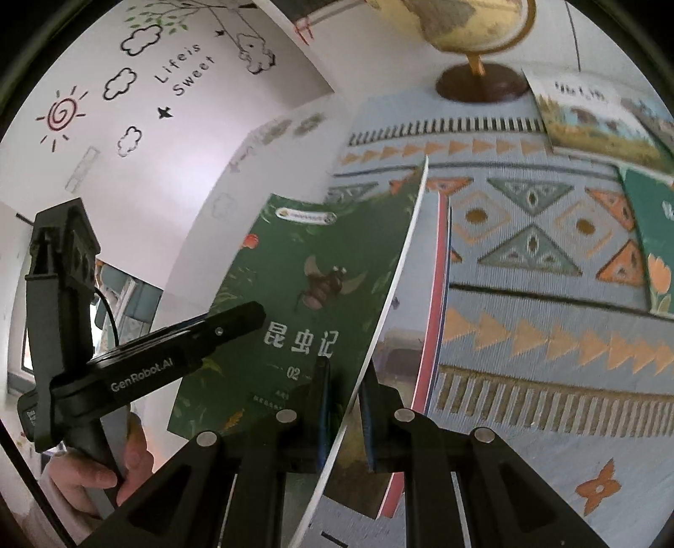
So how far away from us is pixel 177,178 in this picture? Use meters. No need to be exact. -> I'd say 1.11 m.
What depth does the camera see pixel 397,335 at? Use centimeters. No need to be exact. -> I'd estimate 16 cm.
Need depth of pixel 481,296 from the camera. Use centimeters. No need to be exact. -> The camera is 17 cm from pixel 481,296.
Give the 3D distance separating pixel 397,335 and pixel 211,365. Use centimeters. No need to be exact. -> Looks like 14 cm.
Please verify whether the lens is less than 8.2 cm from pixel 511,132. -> no
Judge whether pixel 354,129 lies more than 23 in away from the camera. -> no
